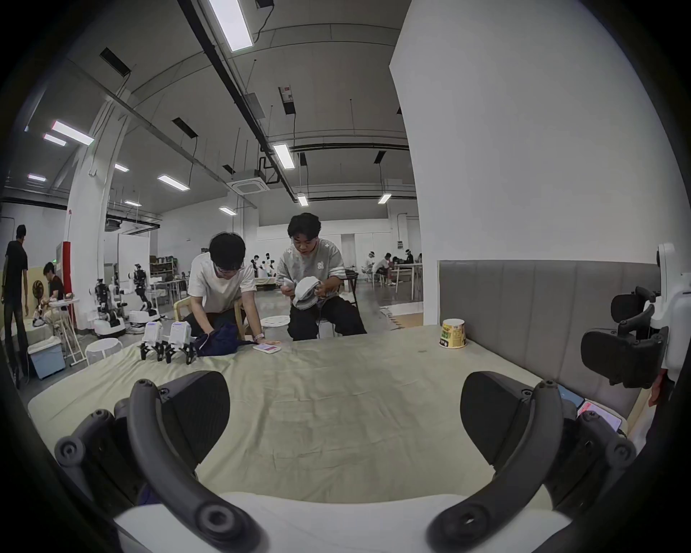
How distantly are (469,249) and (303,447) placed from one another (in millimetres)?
1061

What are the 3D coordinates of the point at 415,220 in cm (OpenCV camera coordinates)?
(276.8, -226.4, 759.9)

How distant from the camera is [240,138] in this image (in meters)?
4.850

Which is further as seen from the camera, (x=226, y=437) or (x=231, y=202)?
(x=231, y=202)

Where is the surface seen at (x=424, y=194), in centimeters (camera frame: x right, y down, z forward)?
(59.8, -63.6, 141.1)

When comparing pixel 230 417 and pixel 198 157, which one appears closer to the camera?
pixel 230 417

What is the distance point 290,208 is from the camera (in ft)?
25.204

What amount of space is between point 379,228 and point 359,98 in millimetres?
4631

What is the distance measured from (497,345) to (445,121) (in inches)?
48.52

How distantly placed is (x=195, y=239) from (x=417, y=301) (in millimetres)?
8351

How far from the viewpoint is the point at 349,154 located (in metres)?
6.846

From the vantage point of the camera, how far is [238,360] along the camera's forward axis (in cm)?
77.2

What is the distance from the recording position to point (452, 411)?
408 mm

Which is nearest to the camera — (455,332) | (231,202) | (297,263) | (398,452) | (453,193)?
(398,452)

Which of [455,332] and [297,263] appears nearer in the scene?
[455,332]

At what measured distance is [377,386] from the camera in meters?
0.585

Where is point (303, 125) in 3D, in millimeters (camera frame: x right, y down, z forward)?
(-1203, -4317, 4719)

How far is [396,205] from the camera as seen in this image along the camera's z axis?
7.692 m

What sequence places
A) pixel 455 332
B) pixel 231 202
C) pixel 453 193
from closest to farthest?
pixel 455 332 → pixel 453 193 → pixel 231 202

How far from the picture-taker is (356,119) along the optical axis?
463.3cm

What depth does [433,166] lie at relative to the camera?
117.2 centimetres

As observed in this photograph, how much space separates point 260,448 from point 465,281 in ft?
3.269

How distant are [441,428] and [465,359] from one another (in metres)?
0.392
